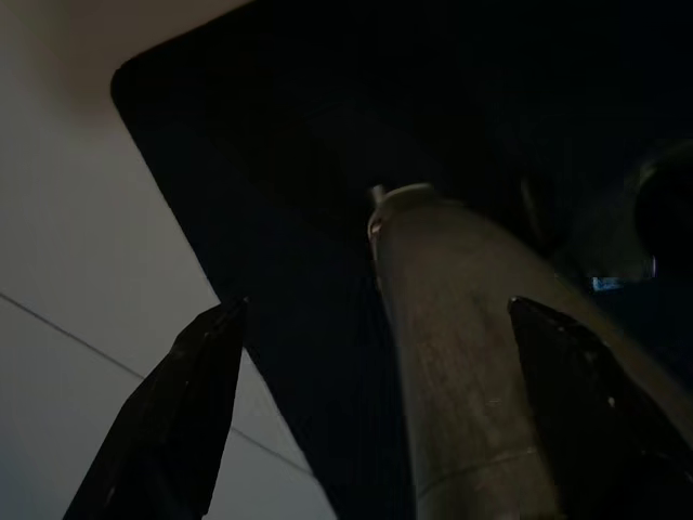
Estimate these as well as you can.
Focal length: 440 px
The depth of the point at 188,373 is 7.6 centimeters.
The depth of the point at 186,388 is 7.4 centimeters.
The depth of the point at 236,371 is 10.6 centimeters.
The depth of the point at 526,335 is 9.9 centimeters.
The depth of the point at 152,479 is 6.6 centimeters.
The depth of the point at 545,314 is 9.4 centimeters.
